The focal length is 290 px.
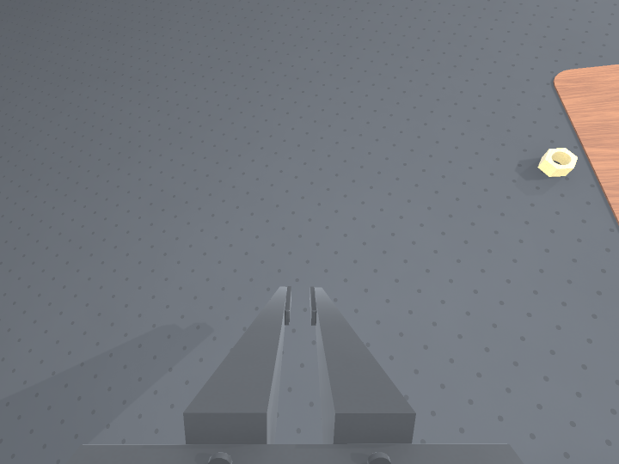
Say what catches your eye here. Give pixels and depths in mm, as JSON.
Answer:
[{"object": "nut", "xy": [560, 158], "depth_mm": 224}]

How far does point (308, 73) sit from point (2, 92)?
43.8cm

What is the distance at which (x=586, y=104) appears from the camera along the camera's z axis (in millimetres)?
244

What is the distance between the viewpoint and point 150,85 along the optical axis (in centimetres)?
35.3

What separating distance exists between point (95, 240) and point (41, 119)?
223mm

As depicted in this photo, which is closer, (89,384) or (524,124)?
(89,384)

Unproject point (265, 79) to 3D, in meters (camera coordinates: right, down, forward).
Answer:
(-0.050, -0.174, 0.325)

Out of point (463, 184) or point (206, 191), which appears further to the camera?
point (206, 191)

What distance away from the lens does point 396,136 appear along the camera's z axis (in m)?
0.262

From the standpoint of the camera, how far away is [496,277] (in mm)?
198

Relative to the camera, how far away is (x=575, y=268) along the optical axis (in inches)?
7.57

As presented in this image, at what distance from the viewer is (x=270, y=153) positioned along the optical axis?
0.277m

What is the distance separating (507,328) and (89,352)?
30.1 centimetres

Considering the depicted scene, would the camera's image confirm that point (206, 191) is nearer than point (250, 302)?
No

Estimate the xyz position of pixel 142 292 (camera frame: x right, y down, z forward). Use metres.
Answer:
(-0.138, 0.050, 0.235)

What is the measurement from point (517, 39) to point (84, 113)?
1.619 ft

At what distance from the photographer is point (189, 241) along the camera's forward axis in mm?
249

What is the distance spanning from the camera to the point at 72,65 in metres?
0.401
